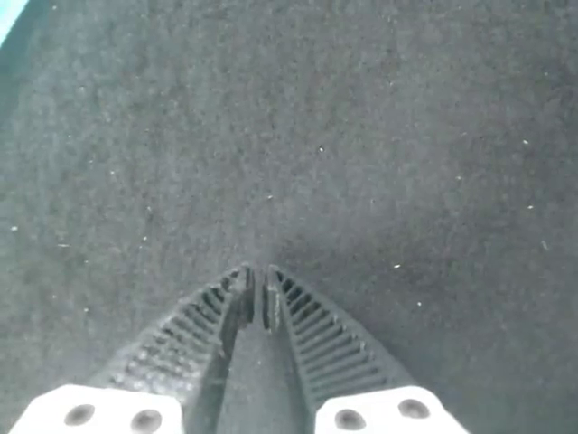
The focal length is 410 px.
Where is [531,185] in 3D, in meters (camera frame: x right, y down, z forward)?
(0.083, -0.009, 0.138)

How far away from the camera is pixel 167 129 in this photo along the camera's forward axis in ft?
0.48

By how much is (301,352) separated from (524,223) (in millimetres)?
91

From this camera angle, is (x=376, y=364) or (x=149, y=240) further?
(x=149, y=240)

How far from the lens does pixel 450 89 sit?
0.14m

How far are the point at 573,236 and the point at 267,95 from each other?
113 mm

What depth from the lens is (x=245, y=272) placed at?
0.12 meters

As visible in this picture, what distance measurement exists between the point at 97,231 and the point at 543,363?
151 mm

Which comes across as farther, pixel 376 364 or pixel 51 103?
pixel 51 103

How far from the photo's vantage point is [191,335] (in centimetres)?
9.7

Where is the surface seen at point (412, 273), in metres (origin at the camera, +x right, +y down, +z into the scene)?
(0.042, 0.020, 0.132)

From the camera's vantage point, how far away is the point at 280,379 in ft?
0.43

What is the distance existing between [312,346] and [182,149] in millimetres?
82

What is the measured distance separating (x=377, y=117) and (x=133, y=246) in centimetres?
9.4

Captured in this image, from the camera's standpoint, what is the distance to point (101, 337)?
13.6 cm

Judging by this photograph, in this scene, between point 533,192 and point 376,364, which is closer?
point 376,364

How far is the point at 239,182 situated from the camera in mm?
137

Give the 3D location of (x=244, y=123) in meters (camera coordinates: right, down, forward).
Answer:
(-0.014, -0.032, 0.144)

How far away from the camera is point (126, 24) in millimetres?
147

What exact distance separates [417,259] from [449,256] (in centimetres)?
1.0

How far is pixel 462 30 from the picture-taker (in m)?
0.14
